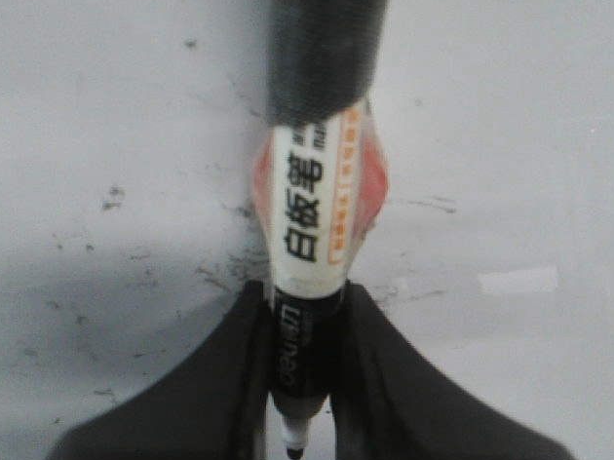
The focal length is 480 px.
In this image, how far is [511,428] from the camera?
6.8 cm

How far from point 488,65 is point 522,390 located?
0.331 feet

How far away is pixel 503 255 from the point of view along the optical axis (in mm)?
124

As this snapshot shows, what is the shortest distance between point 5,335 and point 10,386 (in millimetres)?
20

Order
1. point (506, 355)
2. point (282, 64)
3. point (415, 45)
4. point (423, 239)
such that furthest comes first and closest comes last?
point (506, 355) → point (423, 239) → point (415, 45) → point (282, 64)

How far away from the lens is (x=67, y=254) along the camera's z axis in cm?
12.1

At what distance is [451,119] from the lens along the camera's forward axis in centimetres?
10.5

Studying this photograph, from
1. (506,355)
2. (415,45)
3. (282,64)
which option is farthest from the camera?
(506,355)

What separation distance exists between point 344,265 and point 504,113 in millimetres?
49

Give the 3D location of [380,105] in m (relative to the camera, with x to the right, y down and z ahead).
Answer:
(0.016, -0.027, 0.103)

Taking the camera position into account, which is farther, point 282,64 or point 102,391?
point 102,391

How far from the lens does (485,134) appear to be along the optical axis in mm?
107

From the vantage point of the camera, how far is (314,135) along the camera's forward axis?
0.080m

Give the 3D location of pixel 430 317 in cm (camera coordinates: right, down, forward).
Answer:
(3.4, 2.4, 13.4)

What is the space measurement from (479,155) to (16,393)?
147 millimetres

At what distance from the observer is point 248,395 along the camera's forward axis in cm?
7.5

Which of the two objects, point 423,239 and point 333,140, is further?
point 423,239

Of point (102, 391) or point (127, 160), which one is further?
point (102, 391)

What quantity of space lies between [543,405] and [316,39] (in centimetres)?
13.7

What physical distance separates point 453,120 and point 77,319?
4.30 inches

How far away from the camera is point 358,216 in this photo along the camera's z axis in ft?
0.318

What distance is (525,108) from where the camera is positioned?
10.4cm

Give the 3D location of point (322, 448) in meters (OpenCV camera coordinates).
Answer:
(0.005, 0.072, 0.161)
